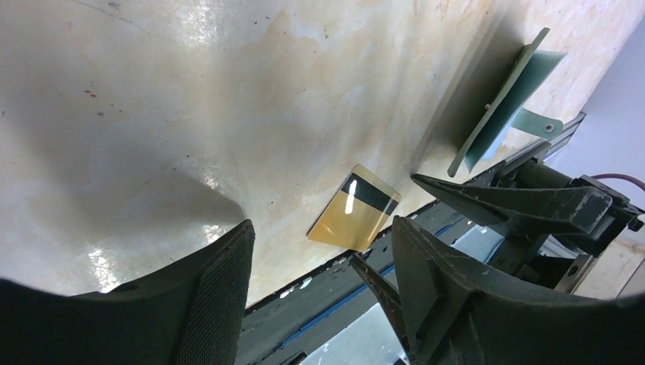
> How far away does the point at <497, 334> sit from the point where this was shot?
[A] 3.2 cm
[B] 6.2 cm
B
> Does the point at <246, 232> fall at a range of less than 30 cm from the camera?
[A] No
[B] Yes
B
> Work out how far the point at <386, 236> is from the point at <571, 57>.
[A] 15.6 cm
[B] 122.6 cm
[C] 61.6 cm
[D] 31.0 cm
D
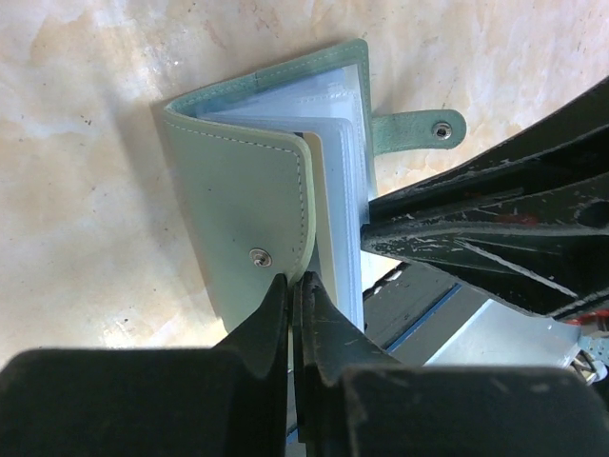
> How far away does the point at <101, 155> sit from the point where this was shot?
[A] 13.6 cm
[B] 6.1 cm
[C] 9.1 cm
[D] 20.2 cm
A
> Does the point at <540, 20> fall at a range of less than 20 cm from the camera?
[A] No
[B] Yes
A
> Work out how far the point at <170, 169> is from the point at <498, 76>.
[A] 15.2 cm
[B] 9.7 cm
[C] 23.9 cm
C
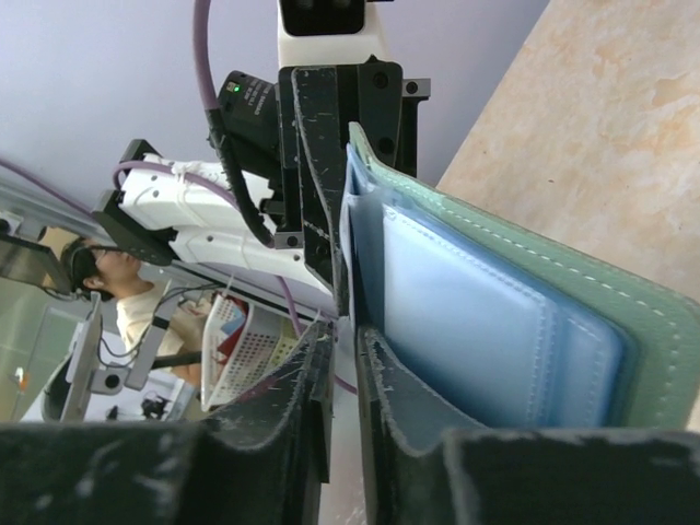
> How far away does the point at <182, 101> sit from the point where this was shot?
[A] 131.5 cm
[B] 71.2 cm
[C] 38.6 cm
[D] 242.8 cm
B
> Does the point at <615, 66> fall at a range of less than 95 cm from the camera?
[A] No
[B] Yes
B
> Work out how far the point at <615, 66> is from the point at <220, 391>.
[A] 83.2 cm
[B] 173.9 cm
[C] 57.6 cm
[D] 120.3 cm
A
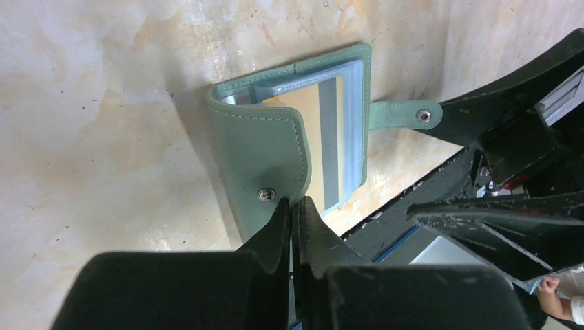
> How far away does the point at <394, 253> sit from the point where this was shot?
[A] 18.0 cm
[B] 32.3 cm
B
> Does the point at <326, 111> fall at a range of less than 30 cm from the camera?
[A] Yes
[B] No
A
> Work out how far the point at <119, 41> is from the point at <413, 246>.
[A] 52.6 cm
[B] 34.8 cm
B
